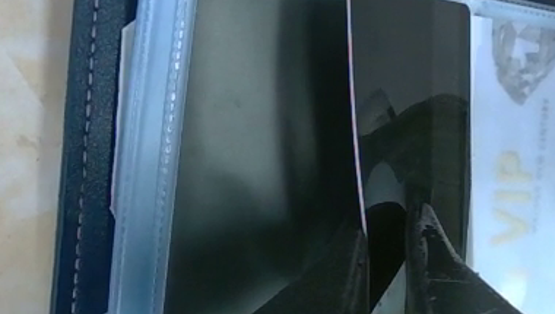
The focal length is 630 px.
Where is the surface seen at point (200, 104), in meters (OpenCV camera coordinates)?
(-0.015, -0.010, 0.129)

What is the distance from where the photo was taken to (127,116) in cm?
12.6

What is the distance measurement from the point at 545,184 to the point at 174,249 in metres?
0.107

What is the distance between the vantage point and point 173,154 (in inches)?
5.07

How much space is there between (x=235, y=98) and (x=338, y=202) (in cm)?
3.4

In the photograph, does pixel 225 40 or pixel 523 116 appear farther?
pixel 523 116

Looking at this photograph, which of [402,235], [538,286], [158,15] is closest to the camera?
[158,15]

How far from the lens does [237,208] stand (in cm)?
13.5

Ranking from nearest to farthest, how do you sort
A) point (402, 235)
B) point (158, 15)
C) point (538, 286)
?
point (158, 15) → point (402, 235) → point (538, 286)

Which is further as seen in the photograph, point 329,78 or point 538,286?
point 538,286

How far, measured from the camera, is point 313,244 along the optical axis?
11.7 cm

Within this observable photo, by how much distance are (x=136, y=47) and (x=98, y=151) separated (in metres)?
0.021

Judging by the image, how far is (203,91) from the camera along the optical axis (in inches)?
5.07

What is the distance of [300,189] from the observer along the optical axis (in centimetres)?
14.0

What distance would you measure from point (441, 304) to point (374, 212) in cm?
6.0

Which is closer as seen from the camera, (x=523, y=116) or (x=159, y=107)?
(x=159, y=107)

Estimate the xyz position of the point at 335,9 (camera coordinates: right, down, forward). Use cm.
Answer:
(1.3, -3.3, 13.9)

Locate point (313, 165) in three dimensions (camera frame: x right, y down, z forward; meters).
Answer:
(0.008, 0.002, 0.141)

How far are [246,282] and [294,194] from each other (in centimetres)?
2.1

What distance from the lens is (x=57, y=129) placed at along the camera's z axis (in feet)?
0.439

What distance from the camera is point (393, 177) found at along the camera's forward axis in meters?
0.149

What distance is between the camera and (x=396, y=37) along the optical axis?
146 mm

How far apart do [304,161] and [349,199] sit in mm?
15
